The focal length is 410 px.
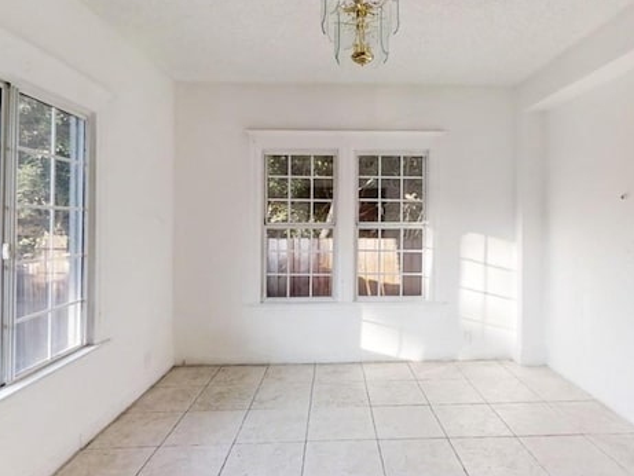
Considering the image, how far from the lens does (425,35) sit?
282 centimetres

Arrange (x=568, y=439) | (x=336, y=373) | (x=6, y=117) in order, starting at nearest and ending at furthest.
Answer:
(x=6, y=117), (x=568, y=439), (x=336, y=373)

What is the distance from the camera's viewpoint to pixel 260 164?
4051 millimetres

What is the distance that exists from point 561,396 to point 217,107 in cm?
399

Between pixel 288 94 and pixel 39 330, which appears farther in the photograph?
pixel 288 94

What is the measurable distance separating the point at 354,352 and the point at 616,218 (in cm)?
257

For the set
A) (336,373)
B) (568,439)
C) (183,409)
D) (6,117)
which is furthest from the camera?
(336,373)

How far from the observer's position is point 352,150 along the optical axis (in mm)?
3991

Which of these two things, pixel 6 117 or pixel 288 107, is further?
pixel 288 107

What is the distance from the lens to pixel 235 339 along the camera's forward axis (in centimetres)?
413

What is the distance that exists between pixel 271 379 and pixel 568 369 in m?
2.64

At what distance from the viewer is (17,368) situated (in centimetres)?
231

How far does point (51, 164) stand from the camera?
2.53 metres

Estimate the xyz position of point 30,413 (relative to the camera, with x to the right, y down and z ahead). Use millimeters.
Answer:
(-1466, 901, 2294)

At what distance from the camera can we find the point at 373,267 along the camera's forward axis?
4.15 metres

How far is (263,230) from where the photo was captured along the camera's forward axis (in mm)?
4125

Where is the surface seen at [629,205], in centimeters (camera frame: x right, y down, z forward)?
(220, -23, 268)

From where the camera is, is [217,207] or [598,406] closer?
[598,406]

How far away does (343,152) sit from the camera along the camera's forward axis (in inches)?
157

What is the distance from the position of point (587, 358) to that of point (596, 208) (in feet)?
4.05

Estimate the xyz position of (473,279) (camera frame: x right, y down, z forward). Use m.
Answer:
(1.59, 0.42, 4.00)

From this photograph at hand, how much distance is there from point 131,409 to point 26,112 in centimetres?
218

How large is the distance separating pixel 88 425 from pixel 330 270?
2264mm
